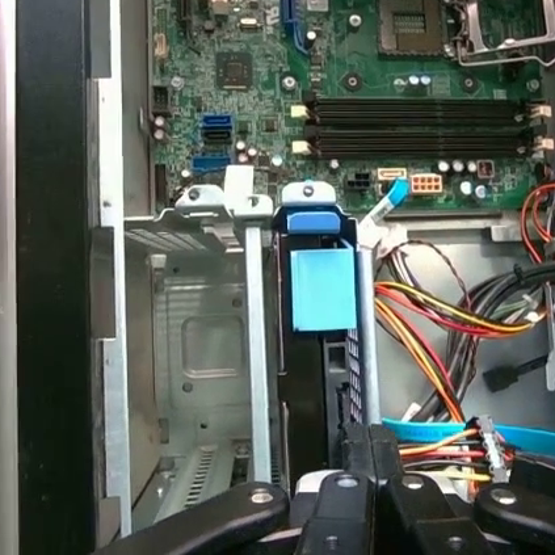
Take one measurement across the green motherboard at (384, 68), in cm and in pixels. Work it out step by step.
True size ≈ 24.0 cm
Endpoints: (152, 68), (538, 68)
Size in pixels = 538 - 152 = 386 px
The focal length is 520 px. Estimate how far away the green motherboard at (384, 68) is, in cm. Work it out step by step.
Depth = focal length * true size / size in pixels = 520 * 24.0 / 386 = 32.3 cm
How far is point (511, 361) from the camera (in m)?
0.334
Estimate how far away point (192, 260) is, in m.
0.311
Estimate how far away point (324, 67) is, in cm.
31.7
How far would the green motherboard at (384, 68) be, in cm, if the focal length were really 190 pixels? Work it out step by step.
Depth = focal length * true size / size in pixels = 190 * 24.0 / 386 = 11.8 cm
